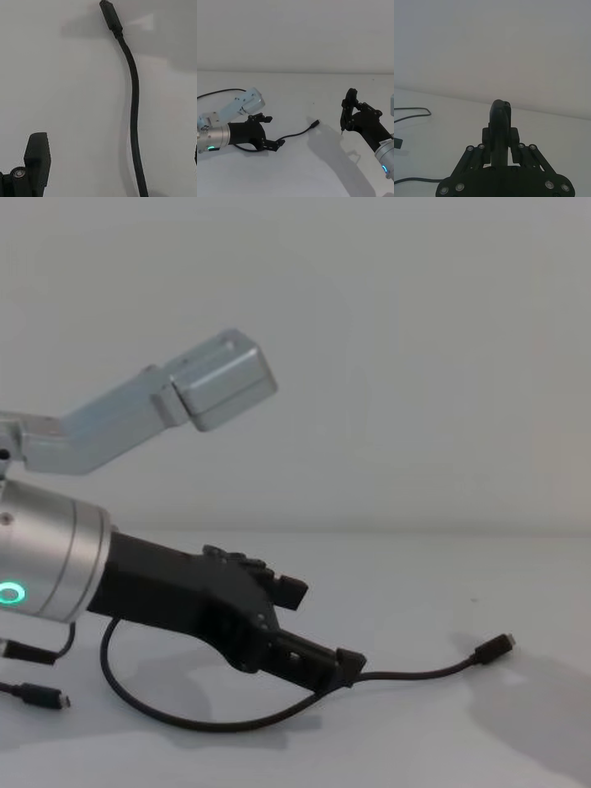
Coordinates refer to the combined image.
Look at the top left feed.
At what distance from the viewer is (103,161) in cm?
22.9

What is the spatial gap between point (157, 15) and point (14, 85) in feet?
0.435

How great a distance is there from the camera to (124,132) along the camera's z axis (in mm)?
238

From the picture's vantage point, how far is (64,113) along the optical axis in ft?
0.835

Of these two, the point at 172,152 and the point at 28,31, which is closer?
the point at 172,152

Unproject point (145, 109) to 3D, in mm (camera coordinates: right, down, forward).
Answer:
(35, 8, 244)

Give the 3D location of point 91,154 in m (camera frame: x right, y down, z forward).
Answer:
(-0.005, 0.040, 0.233)

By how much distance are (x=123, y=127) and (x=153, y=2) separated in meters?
0.119

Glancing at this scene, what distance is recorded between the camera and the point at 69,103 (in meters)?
0.258

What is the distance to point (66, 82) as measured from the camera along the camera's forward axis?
10.49 inches

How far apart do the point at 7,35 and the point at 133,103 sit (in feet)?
0.441

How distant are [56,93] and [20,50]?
0.058 m

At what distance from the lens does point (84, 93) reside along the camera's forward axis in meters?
0.259

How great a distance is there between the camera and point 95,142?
23.8cm

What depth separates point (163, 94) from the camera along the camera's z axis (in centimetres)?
24.7
